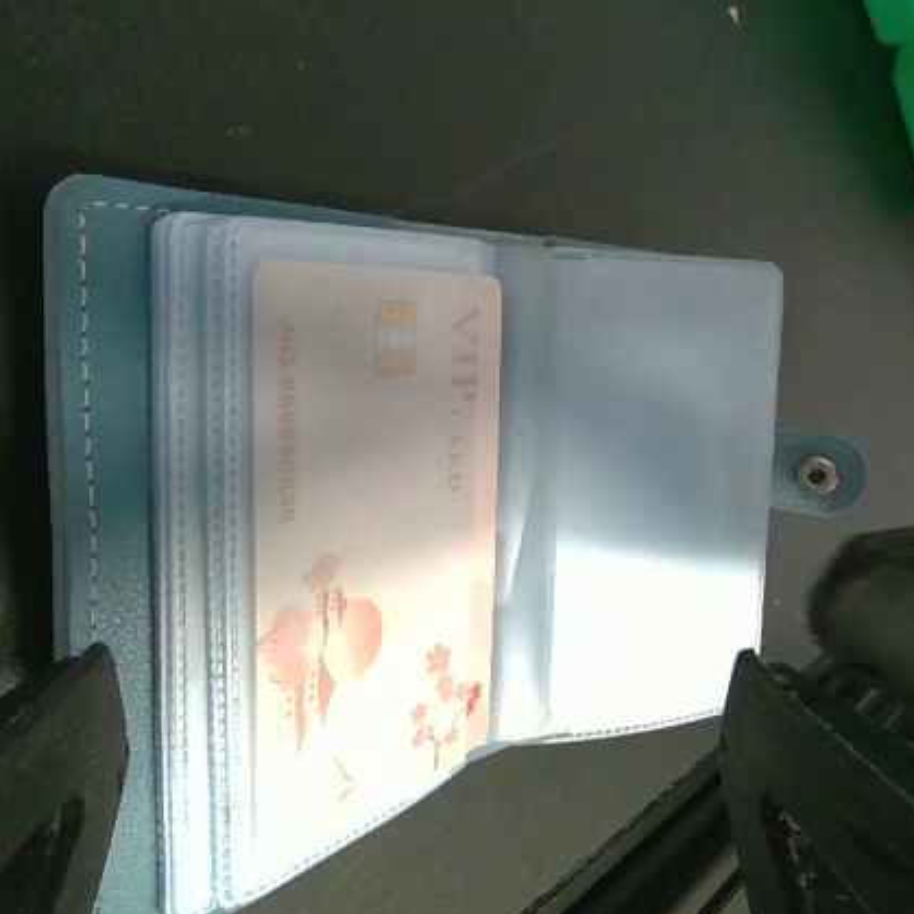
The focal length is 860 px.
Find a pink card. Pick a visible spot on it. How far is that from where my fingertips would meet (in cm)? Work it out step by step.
Where the fingertips would meet: pixel (424, 704), depth ≈ 9.6 cm
Pink card: pixel (376, 374), depth ≈ 12.9 cm
Ahead = object depth − fingertip depth = 12.9 − 9.6 = 3.3 cm
Right of the fingertips ≈ -0.7 cm
Down from the fingertips ≈ -3.8 cm
Distance = √(ahead² + right² + down²) = √(3.3² + (-0.7)² + (-3.8)²) = 5.1 cm
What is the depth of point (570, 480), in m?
0.16
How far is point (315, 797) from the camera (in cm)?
12.7
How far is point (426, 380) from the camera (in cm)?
13.7
